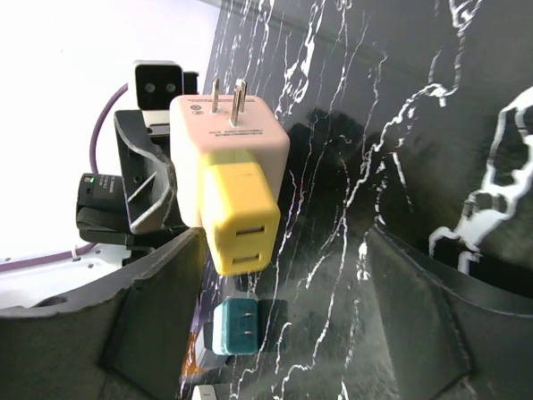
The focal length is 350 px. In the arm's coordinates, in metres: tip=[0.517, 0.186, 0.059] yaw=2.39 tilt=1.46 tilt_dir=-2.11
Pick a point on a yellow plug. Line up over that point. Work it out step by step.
Yellow plug: pixel (239, 208)
Going straight down, the gripper lands at: (285, 234)
Offset right in the image ≈ 0.006 m, after correcting for the viewing angle (in raw pixels, the point is left of the landing spot)
Offset up in the image ≈ 0.005 m
Image right, in the arm's axes = (cos(yaw), sin(yaw)) = (cos(2.39), sin(2.39)) = (-0.731, 0.683)
Image up, in the arm's axes = (-sin(yaw), cos(yaw)) = (-0.683, -0.731)
Move = offset right · image right + offset up · image up = 0.006 · (-0.731, 0.683) + 0.005 · (-0.683, -0.731) = (-0.008, 0.000) m
Goal = tip + move = (0.517, 0.186) + (-0.008, 0.000) = (0.509, 0.186) m
Length of the move = √((-0.008)² + 0.000²) = 0.008 m
Lined up to begin with (within 0.02 m)? 0.008 < 0.02, so yes
